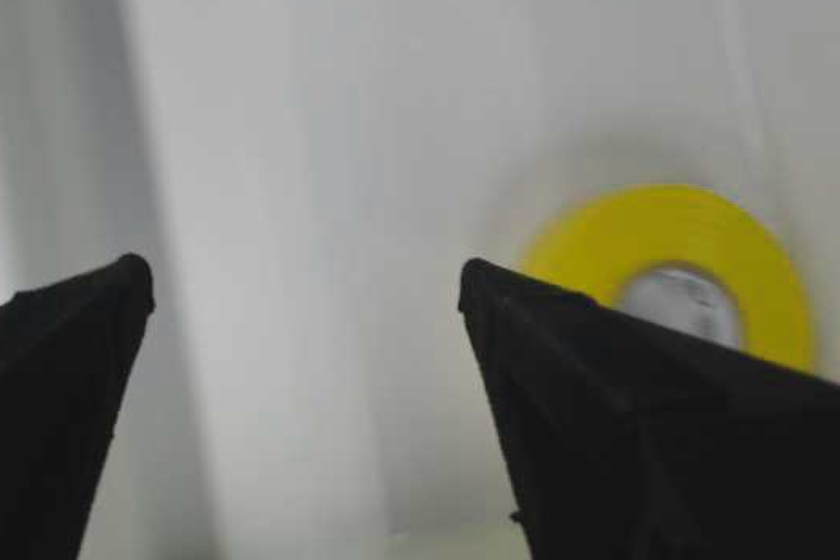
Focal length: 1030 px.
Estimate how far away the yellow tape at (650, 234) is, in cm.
25.9
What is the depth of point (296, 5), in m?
0.256
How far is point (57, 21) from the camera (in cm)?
24.1
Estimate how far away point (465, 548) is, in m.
0.254
